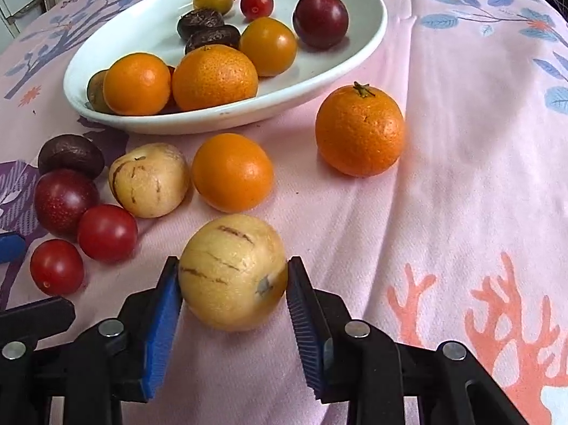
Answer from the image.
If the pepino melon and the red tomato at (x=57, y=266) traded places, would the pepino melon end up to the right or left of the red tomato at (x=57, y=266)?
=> left
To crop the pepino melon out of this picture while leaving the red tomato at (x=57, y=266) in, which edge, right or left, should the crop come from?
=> right
